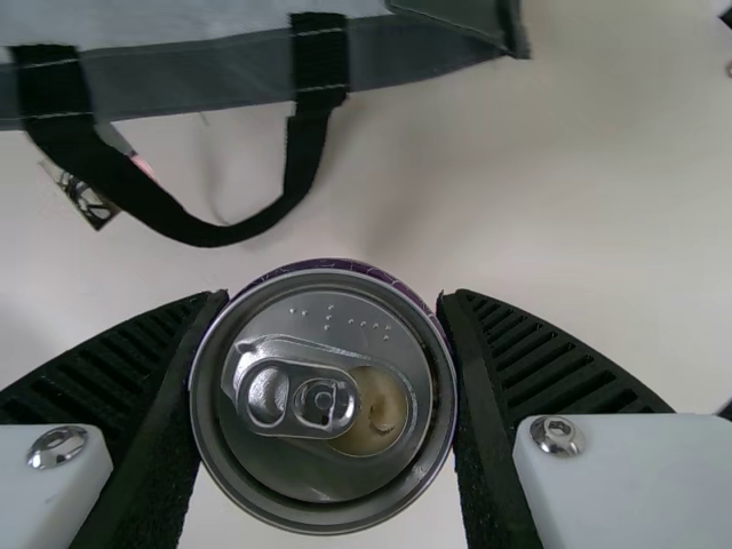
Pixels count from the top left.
> Give me the range from the camera to the can lid seen at (x=323, y=396). [mm]
87
> depth of the spot at (x=368, y=372)
[mm]
91
> Quick one: depth of the spot at (x=198, y=148), in mm?
324
> Need depth of the spot at (x=8, y=325) from the camera. [mm]
321
> Which of the spot at (x=629, y=25) and the spot at (x=468, y=312) is at the front, depth-wise?
spot at (x=468, y=312)
> What distance is the spot at (x=525, y=222) from the camera at, in mm?
312
> The spot at (x=204, y=243) is how far from the camera, in mm?
316
> How far is the can lid seen at (x=323, y=396) away from the spot at (x=629, y=25), in mm?
363
